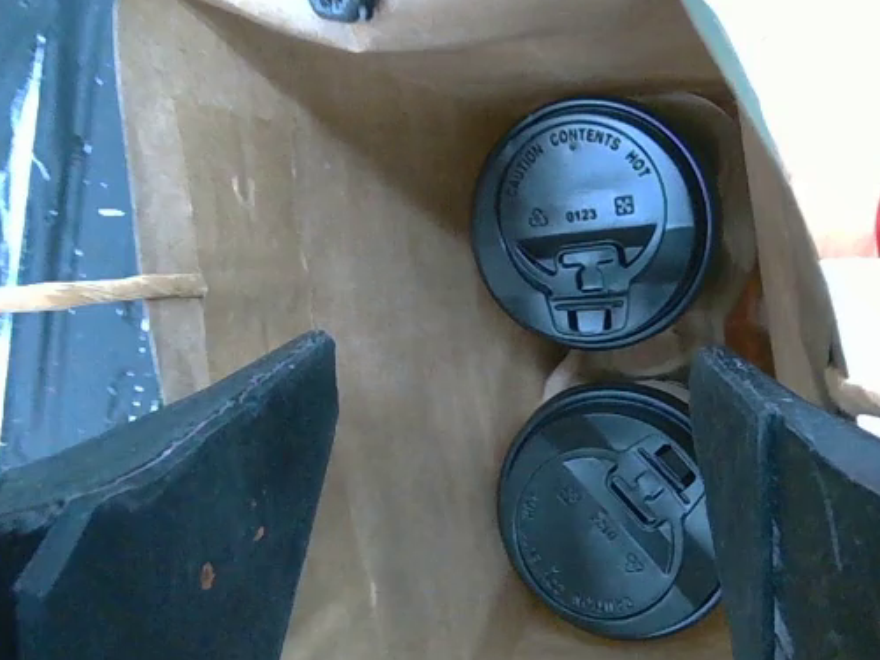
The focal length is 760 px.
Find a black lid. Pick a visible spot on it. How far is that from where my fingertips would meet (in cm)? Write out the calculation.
Where the fingertips would meet: at (512, 354), depth ≈ 14.9 cm
Black lid: at (603, 522), depth ≈ 21.9 cm
Ahead = object depth − fingertip depth = 21.9 − 14.9 = 7.0 cm
Right of the fingertips ≈ 2.4 cm
Down from the fingertips ≈ 5.8 cm
Total distance = √(ahead² + right² + down²) = √(7.0² + 2.4² + 5.8²) = 9.4 cm
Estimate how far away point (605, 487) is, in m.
0.219
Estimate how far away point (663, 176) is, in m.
0.202
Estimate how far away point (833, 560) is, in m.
0.076
